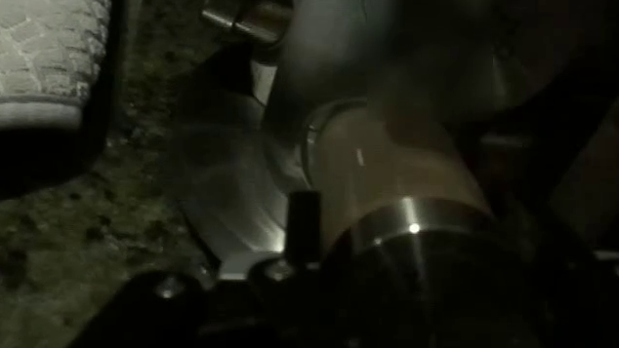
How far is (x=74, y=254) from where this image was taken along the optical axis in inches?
9.55

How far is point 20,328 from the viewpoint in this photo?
0.704 ft

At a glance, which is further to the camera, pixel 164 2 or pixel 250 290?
pixel 164 2

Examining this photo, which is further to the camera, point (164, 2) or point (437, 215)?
point (164, 2)

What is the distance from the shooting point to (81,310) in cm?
22.6

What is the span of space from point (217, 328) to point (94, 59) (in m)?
0.198

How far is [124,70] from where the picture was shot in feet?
1.097

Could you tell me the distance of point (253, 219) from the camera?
0.246 metres

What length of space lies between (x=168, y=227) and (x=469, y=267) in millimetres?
154

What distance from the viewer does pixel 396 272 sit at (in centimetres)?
13.7

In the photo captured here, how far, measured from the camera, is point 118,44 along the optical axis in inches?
13.82

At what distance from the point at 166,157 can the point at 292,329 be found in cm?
20.0

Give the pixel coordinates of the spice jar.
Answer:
(399, 167)

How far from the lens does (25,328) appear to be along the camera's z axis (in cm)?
21.5

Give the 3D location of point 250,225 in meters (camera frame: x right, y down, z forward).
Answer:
(-0.020, 0.018, 0.245)

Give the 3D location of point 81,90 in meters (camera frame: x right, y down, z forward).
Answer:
(-0.087, -0.032, 0.268)

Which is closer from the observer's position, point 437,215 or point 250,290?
point 250,290

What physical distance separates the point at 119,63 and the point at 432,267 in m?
0.242
